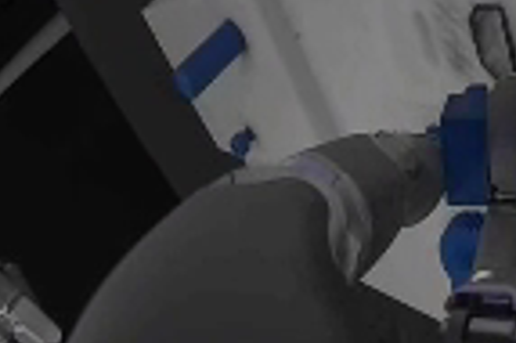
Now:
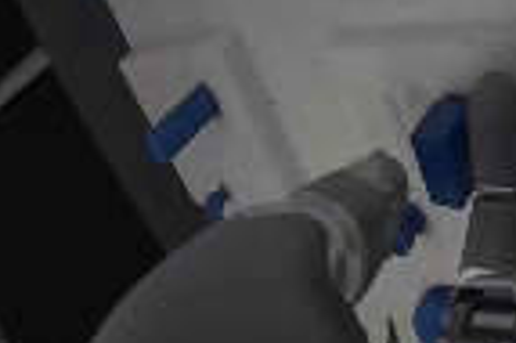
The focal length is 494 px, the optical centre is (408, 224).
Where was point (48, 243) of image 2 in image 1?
[68, 208]
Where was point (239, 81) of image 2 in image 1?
[266, 13]
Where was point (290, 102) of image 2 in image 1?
[317, 32]
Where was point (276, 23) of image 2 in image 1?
out of view
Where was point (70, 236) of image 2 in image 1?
[90, 200]
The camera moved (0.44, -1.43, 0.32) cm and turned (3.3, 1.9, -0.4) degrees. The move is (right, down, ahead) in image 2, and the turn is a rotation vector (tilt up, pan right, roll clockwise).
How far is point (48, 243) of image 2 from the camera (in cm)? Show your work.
In image 1: (68, 208)
Lens distortion: too large to triangulate
Depth by eye ~ 97.1 cm
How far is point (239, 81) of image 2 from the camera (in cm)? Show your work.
In image 1: (266, 13)
Lens distortion: too large to triangulate
Depth by eye ~ 21.6 cm
